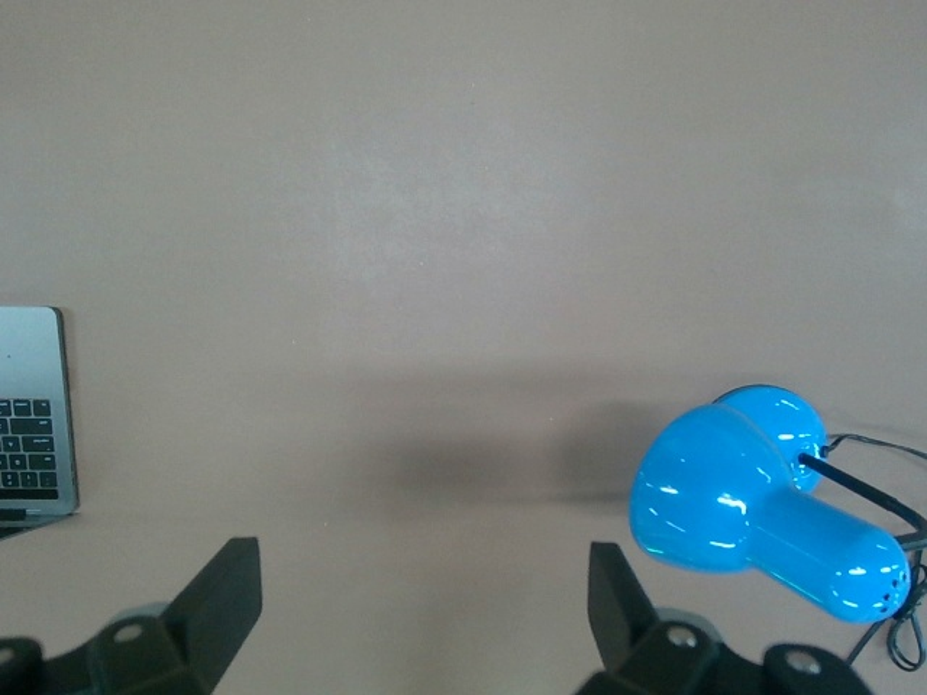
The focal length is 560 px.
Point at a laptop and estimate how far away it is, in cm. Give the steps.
Pixel: (36, 440)
Edges: (39, 307), (39, 524)
Span in pixels = 524 − 307 = 217 px
True span ≈ 22.1 cm
Depth = focal length × true span / span in pixels = 560 × 22.1 / 217 = 57.0 cm
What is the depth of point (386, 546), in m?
0.58
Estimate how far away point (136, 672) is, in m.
0.09
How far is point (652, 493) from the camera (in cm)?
35.0
